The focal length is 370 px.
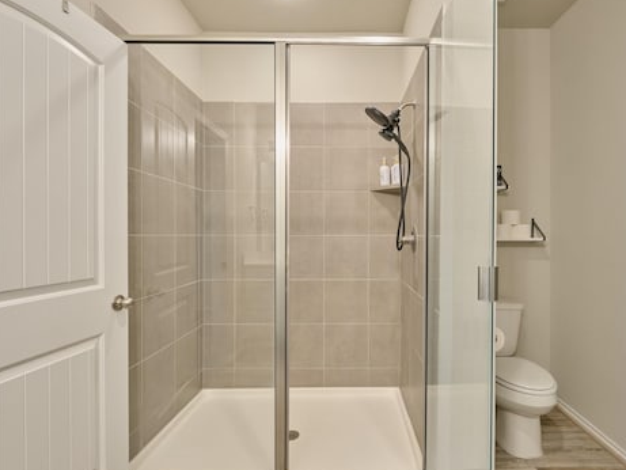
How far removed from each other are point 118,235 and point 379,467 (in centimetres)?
151

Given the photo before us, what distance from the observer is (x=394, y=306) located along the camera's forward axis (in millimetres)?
2629

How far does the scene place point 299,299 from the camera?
271 centimetres

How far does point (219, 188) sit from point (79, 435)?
3.45ft

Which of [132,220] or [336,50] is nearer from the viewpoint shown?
[132,220]

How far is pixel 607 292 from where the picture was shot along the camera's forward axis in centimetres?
190

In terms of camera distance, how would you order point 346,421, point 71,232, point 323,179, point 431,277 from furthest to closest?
1. point 323,179
2. point 346,421
3. point 431,277
4. point 71,232

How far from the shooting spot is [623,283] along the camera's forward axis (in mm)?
1789

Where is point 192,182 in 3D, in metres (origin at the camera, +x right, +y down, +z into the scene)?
(-0.54, -0.24, 1.78)

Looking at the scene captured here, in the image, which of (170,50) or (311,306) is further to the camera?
(311,306)

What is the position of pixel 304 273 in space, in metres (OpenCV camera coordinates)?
(-0.04, 0.28, 2.70)

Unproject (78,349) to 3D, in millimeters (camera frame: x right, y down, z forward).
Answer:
(-793, 394, 1377)

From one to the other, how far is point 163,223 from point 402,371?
1743 millimetres

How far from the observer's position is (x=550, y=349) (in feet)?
7.92

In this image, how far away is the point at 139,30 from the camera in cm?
200

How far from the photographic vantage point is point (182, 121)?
5.96 feet

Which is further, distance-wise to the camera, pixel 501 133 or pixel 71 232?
pixel 501 133

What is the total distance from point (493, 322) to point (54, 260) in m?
1.33

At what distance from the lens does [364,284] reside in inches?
105

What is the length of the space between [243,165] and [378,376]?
1.78 m

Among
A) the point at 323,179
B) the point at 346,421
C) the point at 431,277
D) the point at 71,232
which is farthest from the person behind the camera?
the point at 323,179

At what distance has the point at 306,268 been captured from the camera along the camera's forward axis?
2699 mm

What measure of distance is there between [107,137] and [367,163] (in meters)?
1.63
